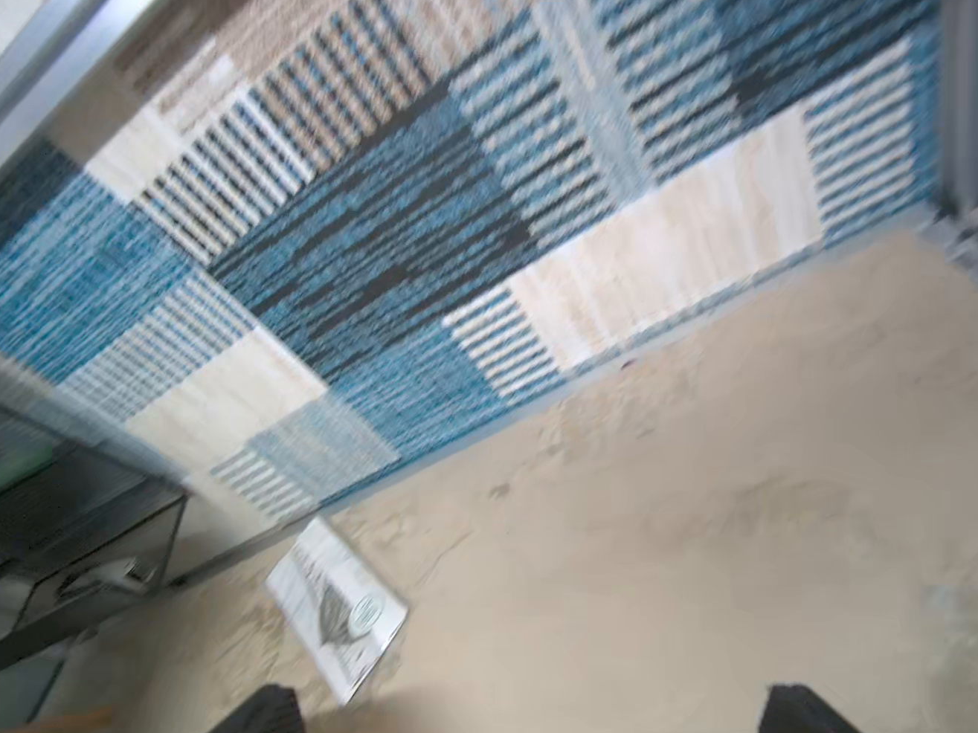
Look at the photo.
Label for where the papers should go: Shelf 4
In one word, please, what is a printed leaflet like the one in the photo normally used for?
Informing
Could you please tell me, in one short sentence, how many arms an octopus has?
An octopus has eight arms.
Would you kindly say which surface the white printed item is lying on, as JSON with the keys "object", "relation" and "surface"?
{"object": "white printed item", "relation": "on", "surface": "beige floor"}
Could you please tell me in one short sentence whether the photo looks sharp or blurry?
The photo looks somewhat soft and blurry.
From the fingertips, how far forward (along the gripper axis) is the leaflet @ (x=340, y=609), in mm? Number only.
282
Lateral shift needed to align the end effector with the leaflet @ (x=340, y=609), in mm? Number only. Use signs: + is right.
-179
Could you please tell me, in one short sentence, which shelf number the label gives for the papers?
The label gives shelf number 4.
